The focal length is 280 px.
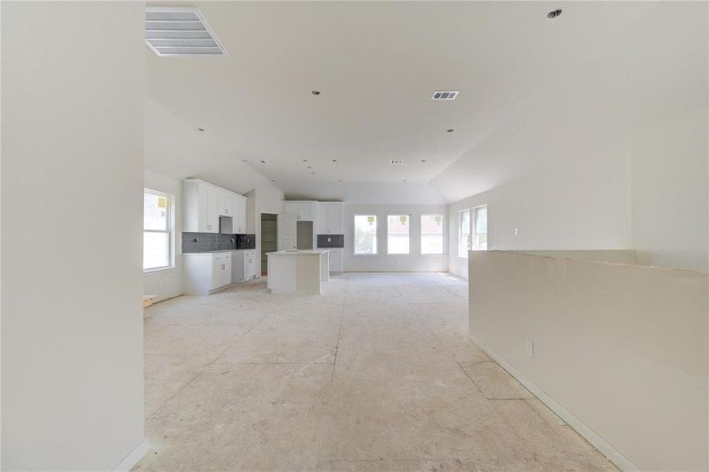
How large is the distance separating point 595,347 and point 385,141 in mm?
4119

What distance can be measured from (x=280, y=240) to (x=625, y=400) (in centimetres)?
875

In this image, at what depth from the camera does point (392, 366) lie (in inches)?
107

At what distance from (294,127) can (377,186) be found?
4.80 meters

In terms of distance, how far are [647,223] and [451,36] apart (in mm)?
2958

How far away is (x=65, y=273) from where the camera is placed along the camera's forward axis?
1.17 m

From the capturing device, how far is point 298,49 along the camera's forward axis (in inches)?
97.6

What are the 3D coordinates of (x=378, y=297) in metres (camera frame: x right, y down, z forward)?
(0.52, 1.31, 5.85)

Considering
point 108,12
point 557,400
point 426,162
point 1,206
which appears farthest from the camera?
point 426,162

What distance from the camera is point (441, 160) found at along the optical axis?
20.3ft

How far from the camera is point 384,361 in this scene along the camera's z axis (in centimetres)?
282

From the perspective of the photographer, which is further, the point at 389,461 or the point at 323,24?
the point at 323,24

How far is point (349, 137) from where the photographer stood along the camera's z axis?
4750 millimetres

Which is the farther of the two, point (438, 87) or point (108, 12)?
point (438, 87)

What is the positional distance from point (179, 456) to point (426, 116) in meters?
4.29

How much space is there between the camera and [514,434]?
177cm

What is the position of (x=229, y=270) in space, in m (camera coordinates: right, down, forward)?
(-3.22, 0.88, 7.10)

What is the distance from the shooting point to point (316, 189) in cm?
912

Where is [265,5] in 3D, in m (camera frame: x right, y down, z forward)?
(-0.65, -1.69, 2.02)

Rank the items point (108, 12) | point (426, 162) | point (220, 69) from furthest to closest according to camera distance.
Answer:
1. point (426, 162)
2. point (220, 69)
3. point (108, 12)

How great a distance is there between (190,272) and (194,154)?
259 cm

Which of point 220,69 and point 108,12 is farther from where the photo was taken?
point 220,69

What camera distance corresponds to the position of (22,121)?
103cm
